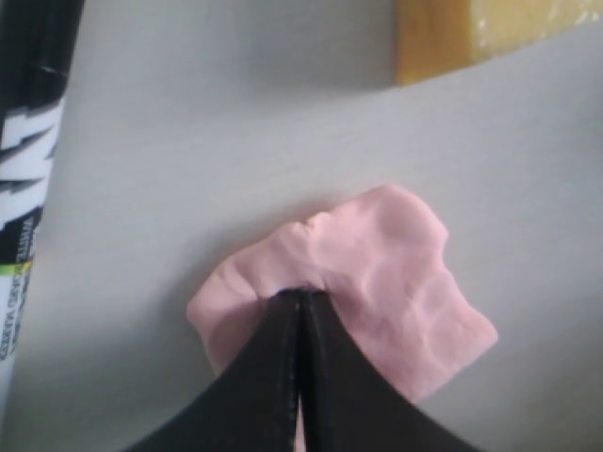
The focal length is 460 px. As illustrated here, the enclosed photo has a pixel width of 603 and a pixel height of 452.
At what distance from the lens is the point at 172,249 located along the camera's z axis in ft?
0.37

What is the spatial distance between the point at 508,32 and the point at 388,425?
0.07 meters

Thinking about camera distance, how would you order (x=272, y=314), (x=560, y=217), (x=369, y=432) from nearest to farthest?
(x=369, y=432), (x=272, y=314), (x=560, y=217)

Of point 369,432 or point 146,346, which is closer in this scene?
point 369,432

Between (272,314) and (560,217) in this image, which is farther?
(560,217)

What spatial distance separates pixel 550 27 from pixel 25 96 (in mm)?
96

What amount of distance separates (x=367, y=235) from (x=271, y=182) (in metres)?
0.03

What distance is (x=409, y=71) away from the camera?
11.2 cm

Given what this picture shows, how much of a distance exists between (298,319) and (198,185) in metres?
0.04

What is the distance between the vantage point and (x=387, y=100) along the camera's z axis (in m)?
0.11

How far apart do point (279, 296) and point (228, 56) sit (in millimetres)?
57

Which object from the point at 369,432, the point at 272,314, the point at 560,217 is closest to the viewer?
the point at 369,432

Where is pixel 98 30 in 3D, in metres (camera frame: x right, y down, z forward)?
(-0.043, -0.038, 0.101)

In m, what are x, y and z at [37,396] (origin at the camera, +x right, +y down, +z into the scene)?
(-0.064, 0.047, 0.114)

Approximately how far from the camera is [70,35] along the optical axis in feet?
0.30

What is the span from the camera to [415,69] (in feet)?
0.36

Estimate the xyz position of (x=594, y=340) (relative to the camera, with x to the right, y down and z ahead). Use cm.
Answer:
(8.7, 4.0, 13.7)

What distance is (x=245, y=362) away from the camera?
82 mm

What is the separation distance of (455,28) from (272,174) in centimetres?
5.1

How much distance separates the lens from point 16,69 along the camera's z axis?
8.8 centimetres

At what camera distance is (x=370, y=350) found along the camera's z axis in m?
0.12

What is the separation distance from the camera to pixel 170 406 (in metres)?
0.12

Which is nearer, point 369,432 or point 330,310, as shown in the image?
point 369,432
